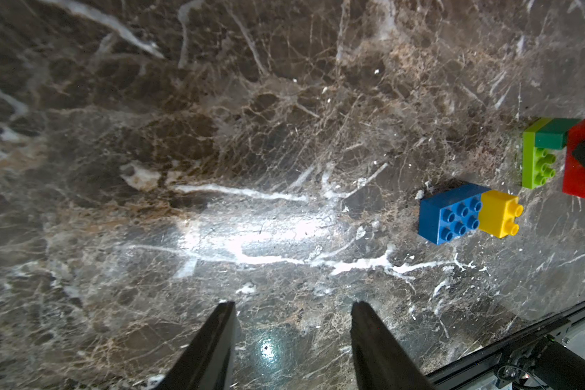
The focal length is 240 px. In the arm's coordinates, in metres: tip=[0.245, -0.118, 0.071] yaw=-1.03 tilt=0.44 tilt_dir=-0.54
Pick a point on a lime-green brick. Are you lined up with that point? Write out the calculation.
Lime-green brick: at (536, 162)
Going straight down, the gripper lands at: (254, 238)
Error right in the picture ≈ 0.293 m
Error up in the picture ≈ 0.024 m
Picture right, in the arm's axes = (cos(yaw), sin(yaw)) = (cos(-1.03), sin(-1.03)) = (0.515, -0.857)
Picture up, in the arm's axes = (-sin(yaw), cos(yaw)) = (0.857, 0.515)
Move = error right × picture right + error up × picture up = 0.293 × (0.515, -0.857) + 0.024 × (0.857, 0.515) = (0.171, -0.239) m
Target = tip + move = (0.245, -0.118) + (0.171, -0.239) = (0.416, -0.357) m
Distance to move = √(0.171² + (-0.239)²) = 0.294 m
Lined up (within 0.02 m)? 0.294 ≥ 0.02, so no
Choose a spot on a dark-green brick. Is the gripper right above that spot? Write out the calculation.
Dark-green brick: at (554, 134)
Going straight down, the gripper lands at: (254, 238)
Error right in the picture ≈ 0.278 m
Error up in the picture ≈ 0.053 m
Picture right, in the arm's axes = (cos(yaw), sin(yaw)) = (cos(-1.03), sin(-1.03)) = (0.515, -0.857)
Picture up, in the arm's axes = (-sin(yaw), cos(yaw)) = (0.857, 0.515)
Move = error right × picture right + error up × picture up = 0.278 × (0.515, -0.857) + 0.053 × (0.857, 0.515) = (0.189, -0.211) m
Target = tip + move = (0.245, -0.118) + (0.189, -0.211) = (0.434, -0.329) m
Distance to move = √(0.189² + (-0.211)²) = 0.283 m
Lined up (within 0.02 m)? 0.283 ≥ 0.02, so no
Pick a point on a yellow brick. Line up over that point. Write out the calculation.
Yellow brick: at (499, 213)
Going straight down, the gripper lands at: (254, 238)
Error right in the picture ≈ 0.194 m
Error up in the picture ≈ -0.002 m
Picture right, in the arm's axes = (cos(yaw), sin(yaw)) = (cos(-1.03), sin(-1.03)) = (0.515, -0.857)
Picture up, in the arm's axes = (-sin(yaw), cos(yaw)) = (0.857, 0.515)
Move = error right × picture right + error up × picture up = 0.194 × (0.515, -0.857) + (-0.002) × (0.857, 0.515) = (0.098, -0.167) m
Target = tip + move = (0.245, -0.118) + (0.098, -0.167) = (0.343, -0.285) m
Distance to move = √(0.098² + (-0.167)²) = 0.194 m
Lined up already (within 0.02 m)? 0.194 ≥ 0.02, so no
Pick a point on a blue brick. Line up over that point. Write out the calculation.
Blue brick: at (447, 213)
Going straight down, the gripper lands at: (254, 238)
Error right in the picture ≈ 0.149 m
Error up in the picture ≈ 0.000 m
Picture right, in the arm's axes = (cos(yaw), sin(yaw)) = (cos(-1.03), sin(-1.03)) = (0.515, -0.857)
Picture up, in the arm's axes = (-sin(yaw), cos(yaw)) = (0.857, 0.515)
Move = error right × picture right + error up × picture up = 0.149 × (0.515, -0.857) + 0.000 × (0.857, 0.515) = (0.077, -0.128) m
Target = tip + move = (0.245, -0.118) + (0.077, -0.128) = (0.322, -0.246) m
Distance to move = √(0.077² + (-0.128)²) = 0.149 m
Lined up already (within 0.02 m)? 0.149 ≥ 0.02, so no
